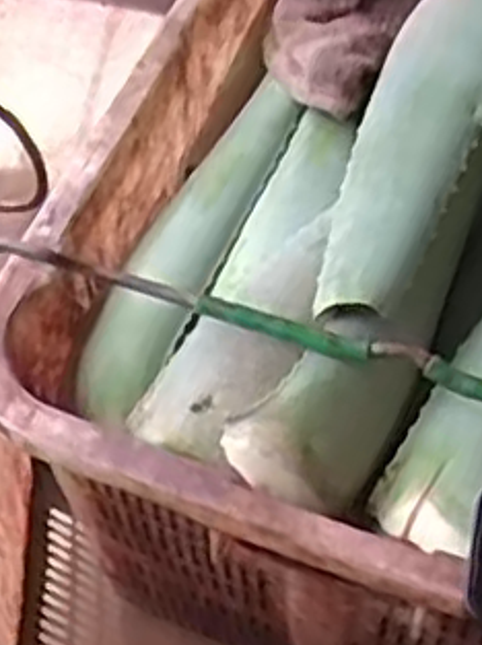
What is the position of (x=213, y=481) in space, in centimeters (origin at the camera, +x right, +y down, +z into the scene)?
(-1.5, 8.5, 61.6)

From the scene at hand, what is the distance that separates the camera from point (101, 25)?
1390mm

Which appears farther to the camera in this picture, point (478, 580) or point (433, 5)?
point (433, 5)

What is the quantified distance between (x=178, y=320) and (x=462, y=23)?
319 millimetres

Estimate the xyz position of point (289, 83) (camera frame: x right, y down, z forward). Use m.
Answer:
(0.035, -0.172, 0.827)

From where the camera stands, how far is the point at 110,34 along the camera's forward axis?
137.3 cm

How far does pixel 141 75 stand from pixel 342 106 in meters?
0.140

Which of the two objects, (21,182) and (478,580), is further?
(21,182)

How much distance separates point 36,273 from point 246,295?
0.129 metres

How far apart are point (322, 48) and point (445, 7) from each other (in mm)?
109

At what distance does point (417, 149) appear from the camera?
2.379 feet

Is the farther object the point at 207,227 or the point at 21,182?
the point at 21,182

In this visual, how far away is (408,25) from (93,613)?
1.777 ft

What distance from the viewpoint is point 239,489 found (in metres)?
0.614

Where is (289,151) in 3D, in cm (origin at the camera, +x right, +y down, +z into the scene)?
(3.4, -11.9, 79.8)

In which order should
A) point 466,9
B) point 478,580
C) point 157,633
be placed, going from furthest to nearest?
point 157,633 > point 466,9 > point 478,580

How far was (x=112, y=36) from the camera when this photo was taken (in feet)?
4.459

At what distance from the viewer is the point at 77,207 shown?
73.7 centimetres

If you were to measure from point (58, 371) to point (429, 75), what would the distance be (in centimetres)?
31.4

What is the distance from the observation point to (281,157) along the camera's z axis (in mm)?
797

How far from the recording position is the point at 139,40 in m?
1.283

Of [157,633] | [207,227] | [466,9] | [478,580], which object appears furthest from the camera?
[157,633]

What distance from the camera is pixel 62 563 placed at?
103.5 cm
